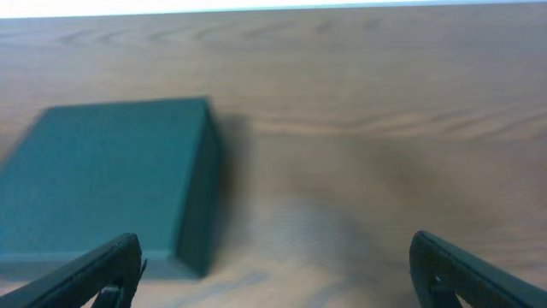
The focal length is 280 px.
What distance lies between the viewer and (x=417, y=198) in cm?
31.0

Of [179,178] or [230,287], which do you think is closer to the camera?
[179,178]

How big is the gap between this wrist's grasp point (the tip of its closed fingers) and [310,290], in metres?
0.200

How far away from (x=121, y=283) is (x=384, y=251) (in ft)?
0.851

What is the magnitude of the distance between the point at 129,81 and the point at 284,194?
0.350 meters

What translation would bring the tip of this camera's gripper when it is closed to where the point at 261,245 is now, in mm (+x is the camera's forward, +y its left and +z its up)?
(200, 9, -63)

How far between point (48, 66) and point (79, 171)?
41.2cm

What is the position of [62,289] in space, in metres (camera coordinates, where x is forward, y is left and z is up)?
(0.063, 0.048, -0.031)

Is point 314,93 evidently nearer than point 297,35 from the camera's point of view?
Yes

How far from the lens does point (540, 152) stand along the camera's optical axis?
1.080 feet

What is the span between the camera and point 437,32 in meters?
0.487

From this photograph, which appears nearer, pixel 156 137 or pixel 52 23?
pixel 156 137

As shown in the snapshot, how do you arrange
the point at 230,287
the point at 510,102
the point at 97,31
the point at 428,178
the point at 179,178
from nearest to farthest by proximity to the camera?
the point at 179,178 → the point at 230,287 → the point at 428,178 → the point at 510,102 → the point at 97,31

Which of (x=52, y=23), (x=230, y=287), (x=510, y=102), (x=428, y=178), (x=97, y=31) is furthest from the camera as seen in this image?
(x=52, y=23)

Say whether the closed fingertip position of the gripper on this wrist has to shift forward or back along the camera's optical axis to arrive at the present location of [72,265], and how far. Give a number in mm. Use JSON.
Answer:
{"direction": "back", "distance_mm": 24}

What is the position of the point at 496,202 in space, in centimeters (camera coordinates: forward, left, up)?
(29.9, -24.5, -5.4)

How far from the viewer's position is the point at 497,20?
491 millimetres

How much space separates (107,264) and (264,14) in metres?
0.592

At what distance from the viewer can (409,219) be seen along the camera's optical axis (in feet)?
0.974

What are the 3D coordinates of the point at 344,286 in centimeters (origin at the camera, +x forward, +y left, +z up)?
(26.5, -7.1, -12.8)

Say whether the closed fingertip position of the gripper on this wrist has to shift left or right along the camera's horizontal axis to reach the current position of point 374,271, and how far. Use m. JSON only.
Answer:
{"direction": "right", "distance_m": 0.102}

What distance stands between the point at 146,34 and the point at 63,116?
0.324 meters

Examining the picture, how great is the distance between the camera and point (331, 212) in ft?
1.015

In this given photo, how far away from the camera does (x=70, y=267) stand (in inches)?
2.75

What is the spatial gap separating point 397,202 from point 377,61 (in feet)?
0.833

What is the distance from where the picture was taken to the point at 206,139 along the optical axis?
0.962 feet

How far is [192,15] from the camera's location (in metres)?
0.596
